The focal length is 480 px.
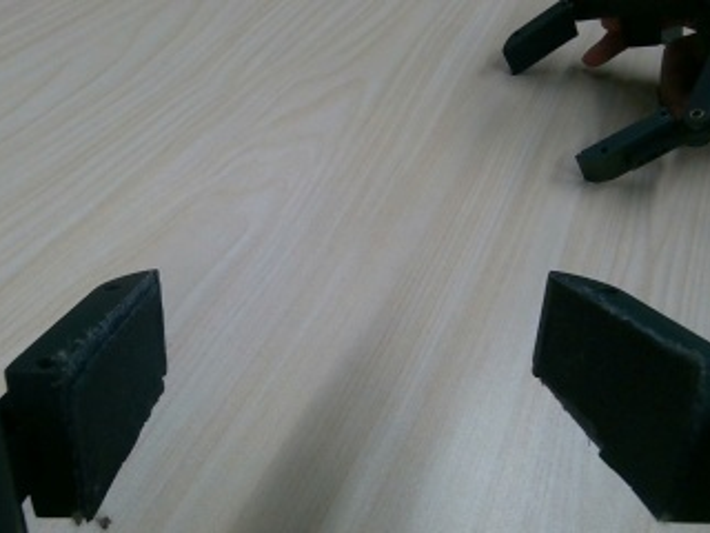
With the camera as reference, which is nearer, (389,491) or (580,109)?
(389,491)

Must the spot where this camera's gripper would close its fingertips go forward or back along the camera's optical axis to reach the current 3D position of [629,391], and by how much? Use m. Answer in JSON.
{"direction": "back", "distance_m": 0.036}

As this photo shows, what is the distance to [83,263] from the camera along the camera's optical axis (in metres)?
0.180

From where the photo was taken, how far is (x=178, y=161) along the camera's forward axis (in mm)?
219

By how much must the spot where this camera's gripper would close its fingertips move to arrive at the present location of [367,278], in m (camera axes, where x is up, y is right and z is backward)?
(0.003, 0.006, -0.086)

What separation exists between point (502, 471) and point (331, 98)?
199 millimetres

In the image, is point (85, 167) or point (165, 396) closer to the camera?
point (165, 396)

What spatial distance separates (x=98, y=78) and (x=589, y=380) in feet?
0.866

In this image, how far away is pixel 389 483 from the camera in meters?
0.156

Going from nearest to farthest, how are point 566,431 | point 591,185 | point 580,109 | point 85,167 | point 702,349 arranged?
1. point 702,349
2. point 566,431
3. point 85,167
4. point 591,185
5. point 580,109

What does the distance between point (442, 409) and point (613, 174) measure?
156 millimetres

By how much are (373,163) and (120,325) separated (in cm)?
18.4

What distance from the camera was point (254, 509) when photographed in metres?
0.144

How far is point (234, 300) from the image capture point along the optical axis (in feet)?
0.599

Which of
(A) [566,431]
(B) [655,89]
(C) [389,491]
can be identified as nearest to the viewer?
(C) [389,491]

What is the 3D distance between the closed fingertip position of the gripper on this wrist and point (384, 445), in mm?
73

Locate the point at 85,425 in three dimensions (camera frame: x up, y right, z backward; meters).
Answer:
(-0.022, -0.037, -0.063)

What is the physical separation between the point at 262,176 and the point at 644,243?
18.3cm

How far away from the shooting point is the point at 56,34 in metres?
0.259

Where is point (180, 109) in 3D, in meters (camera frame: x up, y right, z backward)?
(0.081, -0.090, -0.240)

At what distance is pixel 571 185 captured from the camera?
257mm

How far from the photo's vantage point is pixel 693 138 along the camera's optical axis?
0.230 meters

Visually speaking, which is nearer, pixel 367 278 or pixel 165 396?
pixel 165 396

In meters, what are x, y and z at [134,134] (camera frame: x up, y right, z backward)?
(0.064, -0.107, -0.224)

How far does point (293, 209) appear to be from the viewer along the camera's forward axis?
21.4 centimetres

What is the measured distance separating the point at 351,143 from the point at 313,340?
0.373ft

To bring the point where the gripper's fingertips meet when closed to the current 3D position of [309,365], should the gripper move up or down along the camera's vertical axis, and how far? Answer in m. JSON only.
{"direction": "down", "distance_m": 0.028}
